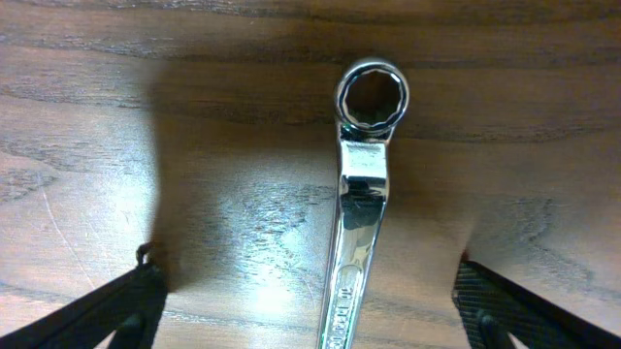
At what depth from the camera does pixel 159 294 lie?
0.092m

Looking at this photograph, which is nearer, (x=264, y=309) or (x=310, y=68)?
(x=310, y=68)

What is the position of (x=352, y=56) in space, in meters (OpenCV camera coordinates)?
(0.010, -0.026, 0.069)

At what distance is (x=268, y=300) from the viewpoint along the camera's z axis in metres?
0.101

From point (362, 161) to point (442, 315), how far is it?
0.068m

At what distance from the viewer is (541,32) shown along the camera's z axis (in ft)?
0.220

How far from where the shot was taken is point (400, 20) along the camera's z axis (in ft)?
0.217

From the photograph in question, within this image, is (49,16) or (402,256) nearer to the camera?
(49,16)

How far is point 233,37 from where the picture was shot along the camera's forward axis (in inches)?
2.67

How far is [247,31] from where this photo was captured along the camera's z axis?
67mm

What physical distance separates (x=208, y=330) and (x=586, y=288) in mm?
123

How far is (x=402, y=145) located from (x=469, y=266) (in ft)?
0.140

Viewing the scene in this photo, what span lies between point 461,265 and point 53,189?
0.382ft

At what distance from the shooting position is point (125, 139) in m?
0.078

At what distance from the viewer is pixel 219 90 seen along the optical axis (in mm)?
73

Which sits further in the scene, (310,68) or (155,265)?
(155,265)

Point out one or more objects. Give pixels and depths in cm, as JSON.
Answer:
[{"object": "wrench", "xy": [364, 194], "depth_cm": 6.9}]

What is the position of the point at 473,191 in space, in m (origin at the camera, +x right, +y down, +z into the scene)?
(0.044, 0.005, 0.083)
